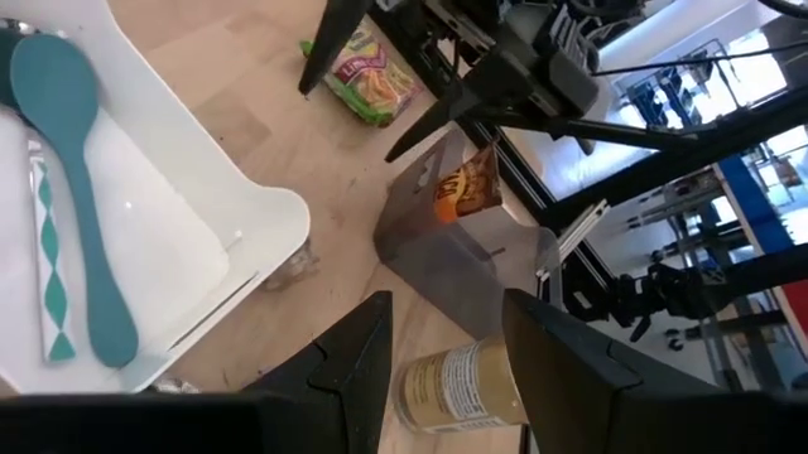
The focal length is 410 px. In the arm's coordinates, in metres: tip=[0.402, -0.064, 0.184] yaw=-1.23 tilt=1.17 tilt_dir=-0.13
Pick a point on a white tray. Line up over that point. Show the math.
White tray: at (203, 228)
Where the gripper would land: (176, 406)
Gap right in the image ~ -0.017 m, after correcting for the viewing angle (in raw pixels, the point is right of the landing spot)
Gap up in the image ~ 0.104 m
Image right, in the arm's axes = (cos(yaw), sin(yaw)) = (cos(-1.23), sin(-1.23)) = (0.334, -0.942)
Image up, in the arm's axes = (-sin(yaw), cos(yaw)) = (0.942, 0.334)
Move = gap right * image right + gap up * image up = -0.017 * (0.334, -0.942) + 0.104 * (0.942, 0.334) = (0.092, 0.051) m
Goal = tip + move = (0.402, -0.064) + (0.092, 0.051) = (0.494, -0.013) m
Distance to move = sqrt(0.092**2 + 0.051**2) = 0.105 m
Lined up already (within 0.02 m)? 0.105 >= 0.02, so no
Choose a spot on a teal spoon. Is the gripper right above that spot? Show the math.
Teal spoon: at (54, 88)
Where the gripper would land: (176, 406)
Gap right in the image ~ -0.113 m
Gap up in the image ~ 0.138 m
Image right, in the arm's axes = (cos(yaw), sin(yaw)) = (cos(-1.23), sin(-1.23)) = (0.334, -0.942)
Image up, in the arm's axes = (-sin(yaw), cos(yaw)) = (0.942, 0.334)
Move = gap right * image right + gap up * image up = -0.113 * (0.334, -0.942) + 0.138 * (0.942, 0.334) = (0.092, 0.153) m
Goal = tip + move = (0.402, -0.064) + (0.092, 0.153) = (0.494, 0.089) m
Distance to move = sqrt(0.092**2 + 0.153**2) = 0.179 m
Lined up (within 0.02 m)? 0.179 >= 0.02, so no
